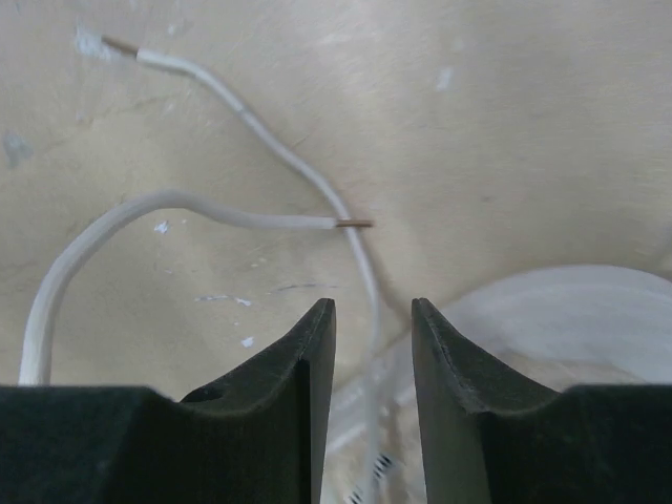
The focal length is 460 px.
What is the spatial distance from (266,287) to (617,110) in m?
0.17

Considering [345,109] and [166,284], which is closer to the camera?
[345,109]

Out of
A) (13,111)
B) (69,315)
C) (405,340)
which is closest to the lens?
(405,340)

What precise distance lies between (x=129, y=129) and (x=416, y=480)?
200 millimetres

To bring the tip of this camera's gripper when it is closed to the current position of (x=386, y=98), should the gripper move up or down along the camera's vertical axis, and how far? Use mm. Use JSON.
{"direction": "up", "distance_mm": 83}

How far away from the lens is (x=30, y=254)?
0.26 m

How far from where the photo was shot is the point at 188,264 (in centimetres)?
23.5

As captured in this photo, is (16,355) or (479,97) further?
(16,355)

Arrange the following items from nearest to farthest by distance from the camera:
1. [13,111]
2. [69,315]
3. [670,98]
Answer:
[670,98], [13,111], [69,315]

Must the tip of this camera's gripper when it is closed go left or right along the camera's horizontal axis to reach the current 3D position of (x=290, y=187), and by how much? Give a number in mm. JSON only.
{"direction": "left", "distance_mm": 32}

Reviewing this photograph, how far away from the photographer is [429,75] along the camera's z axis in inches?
7.35

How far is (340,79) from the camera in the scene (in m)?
0.20

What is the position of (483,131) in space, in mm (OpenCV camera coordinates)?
(62, -50, 187)

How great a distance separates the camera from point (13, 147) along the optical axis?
0.796 feet

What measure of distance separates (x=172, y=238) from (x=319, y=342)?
151 millimetres

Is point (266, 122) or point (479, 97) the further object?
point (266, 122)

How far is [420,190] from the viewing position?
19.8 cm

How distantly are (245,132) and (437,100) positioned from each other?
87mm

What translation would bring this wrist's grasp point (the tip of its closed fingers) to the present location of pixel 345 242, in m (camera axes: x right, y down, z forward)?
(-0.007, -0.022, 0.063)

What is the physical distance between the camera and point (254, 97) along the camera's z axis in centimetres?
20.7

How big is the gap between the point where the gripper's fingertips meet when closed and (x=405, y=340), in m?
0.07

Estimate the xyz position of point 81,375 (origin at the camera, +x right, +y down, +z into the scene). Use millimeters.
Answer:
(-143, 70, 268)

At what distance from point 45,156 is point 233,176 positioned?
100mm

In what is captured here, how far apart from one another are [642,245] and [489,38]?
10.7 cm

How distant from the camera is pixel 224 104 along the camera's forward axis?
21.1 centimetres

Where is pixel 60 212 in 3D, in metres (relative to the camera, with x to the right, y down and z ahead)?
(-0.140, -0.020, 0.245)

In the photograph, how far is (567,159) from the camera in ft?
0.59
